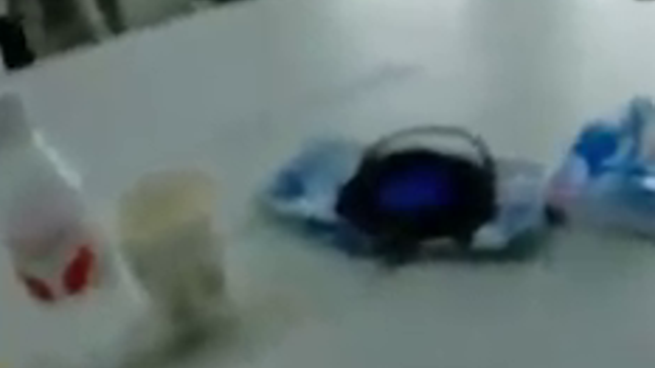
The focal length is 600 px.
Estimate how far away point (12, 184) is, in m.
0.26
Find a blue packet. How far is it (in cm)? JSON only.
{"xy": [625, 169], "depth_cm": 38.6}
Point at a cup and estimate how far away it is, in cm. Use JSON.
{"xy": [167, 209], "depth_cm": 32.9}
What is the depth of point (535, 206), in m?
0.39
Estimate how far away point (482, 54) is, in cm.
73.8
